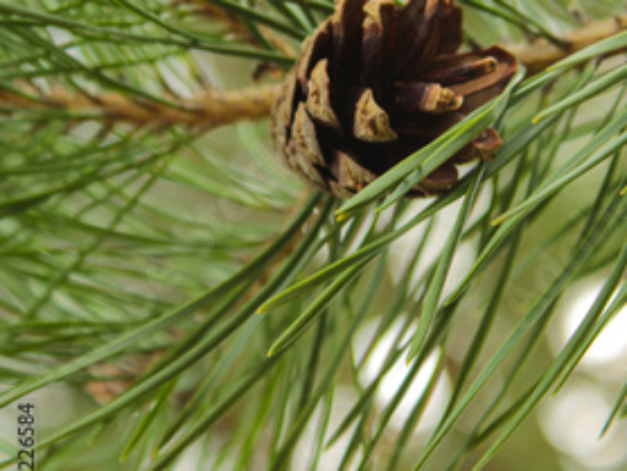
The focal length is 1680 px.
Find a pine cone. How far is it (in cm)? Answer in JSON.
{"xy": [384, 89], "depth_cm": 28.0}
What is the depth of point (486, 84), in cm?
27.4
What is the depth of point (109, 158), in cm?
32.8
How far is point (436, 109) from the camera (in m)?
0.269
